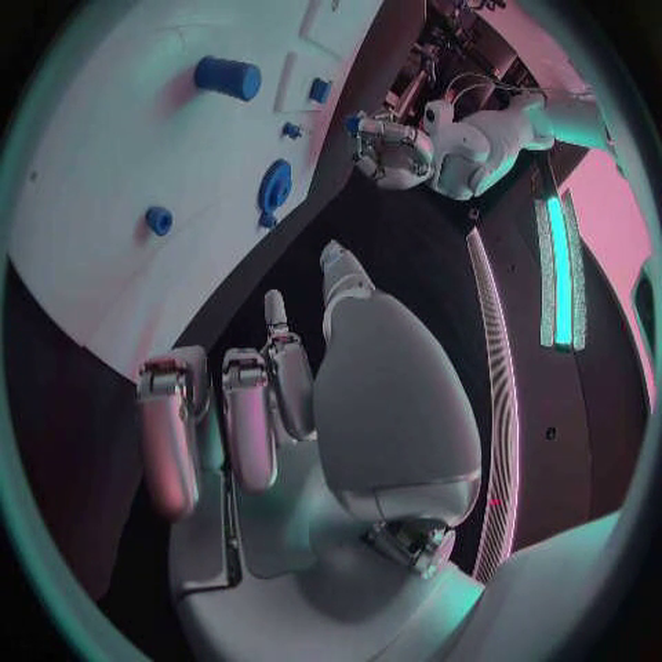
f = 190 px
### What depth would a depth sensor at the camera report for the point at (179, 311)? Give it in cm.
roughly 16.1 cm

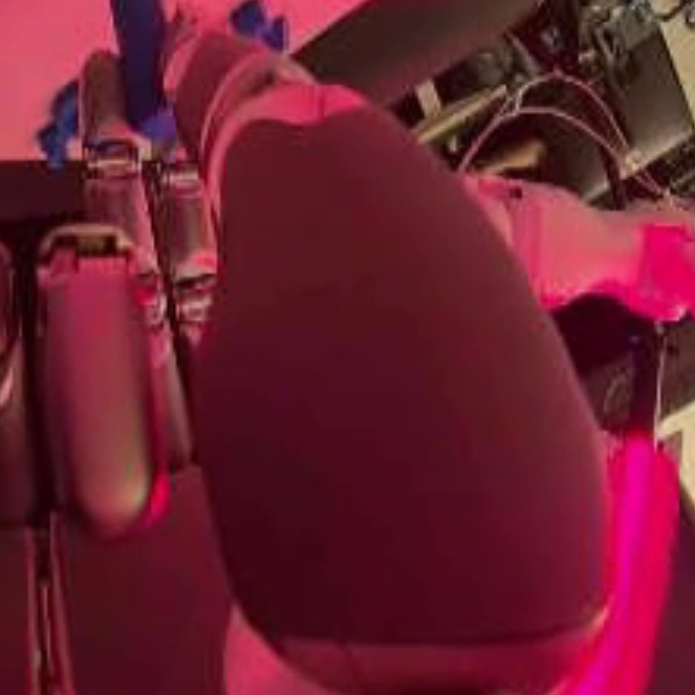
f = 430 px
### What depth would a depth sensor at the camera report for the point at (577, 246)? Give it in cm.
roughly 43.7 cm

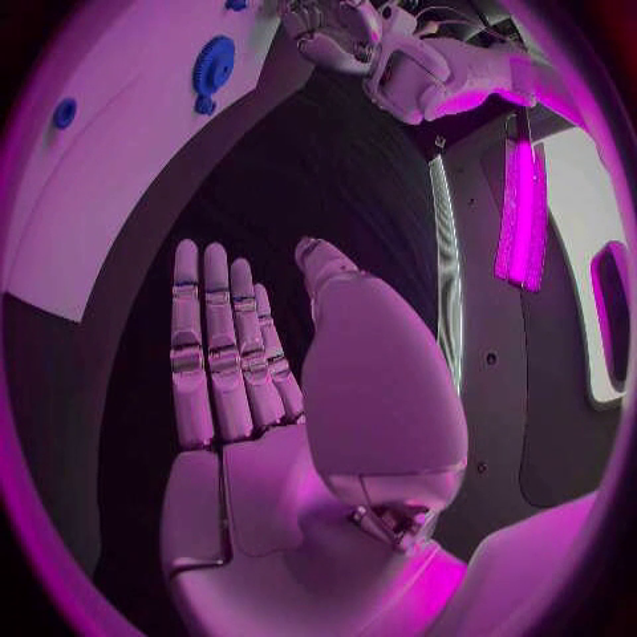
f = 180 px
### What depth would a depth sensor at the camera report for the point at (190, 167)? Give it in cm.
roughly 19.7 cm

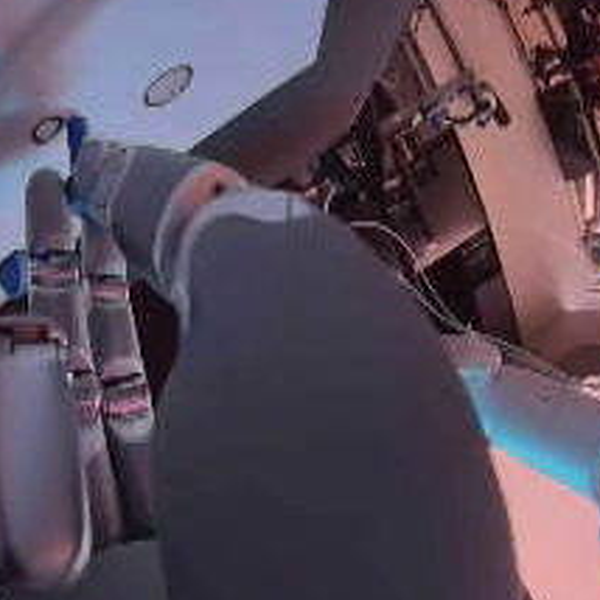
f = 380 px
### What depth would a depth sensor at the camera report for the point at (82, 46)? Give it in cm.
roughly 8.5 cm

